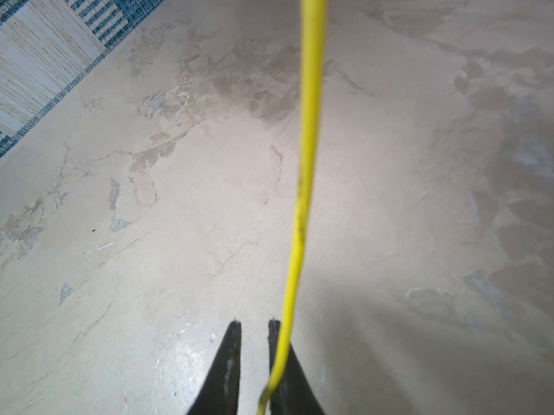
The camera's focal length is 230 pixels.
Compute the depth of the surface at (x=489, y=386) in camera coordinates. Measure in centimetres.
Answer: 10.5 cm
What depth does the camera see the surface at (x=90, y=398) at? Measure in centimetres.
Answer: 14.9 cm
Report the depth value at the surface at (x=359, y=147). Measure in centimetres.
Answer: 16.8 cm
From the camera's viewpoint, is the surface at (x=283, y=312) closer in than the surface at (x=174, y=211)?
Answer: Yes
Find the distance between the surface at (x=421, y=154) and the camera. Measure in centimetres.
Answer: 15.3 cm
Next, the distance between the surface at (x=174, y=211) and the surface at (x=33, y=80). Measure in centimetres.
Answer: 49.1 cm
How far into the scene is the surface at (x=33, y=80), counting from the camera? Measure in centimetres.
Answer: 40.4 cm
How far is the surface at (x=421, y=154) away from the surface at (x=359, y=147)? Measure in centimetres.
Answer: 3.6 cm
